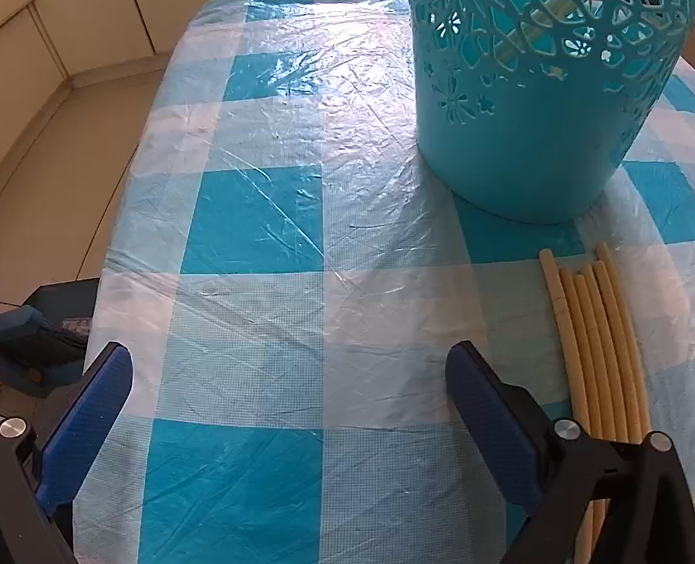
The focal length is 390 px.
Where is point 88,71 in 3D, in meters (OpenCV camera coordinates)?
(-0.853, -0.696, 0.947)

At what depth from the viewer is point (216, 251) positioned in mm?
147

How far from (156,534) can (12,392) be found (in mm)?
696

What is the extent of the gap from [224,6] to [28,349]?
0.474 meters

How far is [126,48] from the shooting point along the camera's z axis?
0.896 m

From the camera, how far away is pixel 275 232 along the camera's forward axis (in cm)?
15.1

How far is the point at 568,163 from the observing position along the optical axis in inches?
4.65

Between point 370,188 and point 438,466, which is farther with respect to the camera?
point 370,188

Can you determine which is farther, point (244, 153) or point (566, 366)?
point (244, 153)

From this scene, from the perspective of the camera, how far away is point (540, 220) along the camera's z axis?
149 mm

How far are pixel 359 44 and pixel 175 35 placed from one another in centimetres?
99.9

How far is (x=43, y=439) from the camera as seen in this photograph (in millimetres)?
58

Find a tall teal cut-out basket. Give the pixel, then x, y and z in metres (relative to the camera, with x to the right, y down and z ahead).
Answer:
(549, 35), at (0.058, -0.063, 0.079)

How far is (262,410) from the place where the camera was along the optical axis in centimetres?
11.7

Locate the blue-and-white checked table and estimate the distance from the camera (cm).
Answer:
(251,230), 15.2 cm

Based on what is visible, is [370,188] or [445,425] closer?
[445,425]

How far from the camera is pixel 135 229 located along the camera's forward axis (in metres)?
0.152

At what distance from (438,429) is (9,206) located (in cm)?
115.7

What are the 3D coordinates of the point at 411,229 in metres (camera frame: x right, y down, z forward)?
(0.026, -0.020, 0.152)
